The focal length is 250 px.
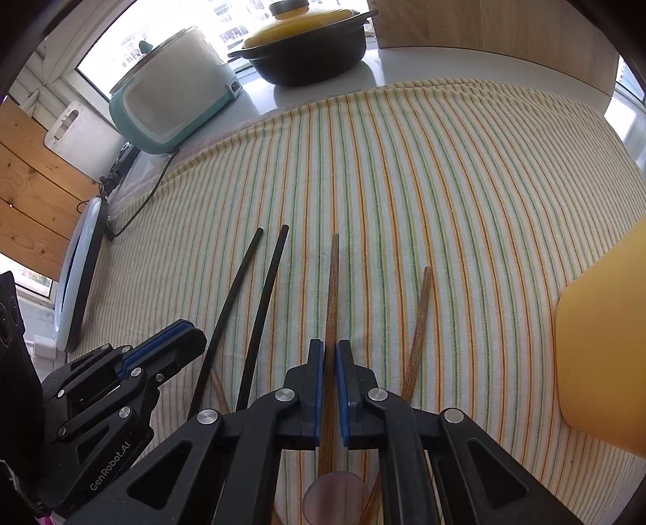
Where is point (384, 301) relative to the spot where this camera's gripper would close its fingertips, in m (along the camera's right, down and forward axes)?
(0.031, -0.025, 0.002)

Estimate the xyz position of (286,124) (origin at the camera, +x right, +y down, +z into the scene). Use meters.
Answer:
(-0.037, -0.152, 0.205)

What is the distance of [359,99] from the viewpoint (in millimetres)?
188

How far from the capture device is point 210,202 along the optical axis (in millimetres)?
198

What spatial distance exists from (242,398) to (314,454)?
5.4 centimetres

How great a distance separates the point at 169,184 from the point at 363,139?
8.51 inches

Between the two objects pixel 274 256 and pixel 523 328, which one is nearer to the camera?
pixel 523 328

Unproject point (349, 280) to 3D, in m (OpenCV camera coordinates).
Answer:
(0.014, 0.000, 0.140)

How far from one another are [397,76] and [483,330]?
10.86 inches

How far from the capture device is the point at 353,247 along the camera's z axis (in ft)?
0.478

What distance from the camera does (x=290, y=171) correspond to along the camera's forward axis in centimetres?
18.1

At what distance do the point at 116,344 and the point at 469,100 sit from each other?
16.89 inches

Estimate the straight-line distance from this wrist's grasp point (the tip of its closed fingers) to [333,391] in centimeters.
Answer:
2.3

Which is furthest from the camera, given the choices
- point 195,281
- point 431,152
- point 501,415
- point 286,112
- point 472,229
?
point 286,112

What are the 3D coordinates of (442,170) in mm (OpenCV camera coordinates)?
(80, -75, 145)

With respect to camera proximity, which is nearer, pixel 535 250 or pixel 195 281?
pixel 535 250

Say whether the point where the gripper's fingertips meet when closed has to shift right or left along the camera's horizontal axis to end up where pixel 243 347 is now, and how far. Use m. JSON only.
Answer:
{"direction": "left", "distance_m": 0.052}

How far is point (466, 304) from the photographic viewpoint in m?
0.117

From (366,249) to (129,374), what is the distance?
0.501ft

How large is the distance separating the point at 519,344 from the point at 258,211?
0.633ft

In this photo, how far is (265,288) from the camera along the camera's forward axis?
0.151m

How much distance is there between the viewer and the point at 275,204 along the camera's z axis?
0.174 metres

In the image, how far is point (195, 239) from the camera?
7.44 inches

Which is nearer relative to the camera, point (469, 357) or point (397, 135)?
point (469, 357)

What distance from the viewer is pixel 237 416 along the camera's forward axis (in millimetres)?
69

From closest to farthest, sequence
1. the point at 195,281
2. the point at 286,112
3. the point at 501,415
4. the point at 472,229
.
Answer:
the point at 501,415 < the point at 472,229 < the point at 195,281 < the point at 286,112

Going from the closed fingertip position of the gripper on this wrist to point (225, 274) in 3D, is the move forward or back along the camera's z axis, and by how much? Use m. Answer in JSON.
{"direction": "forward", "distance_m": 0.038}
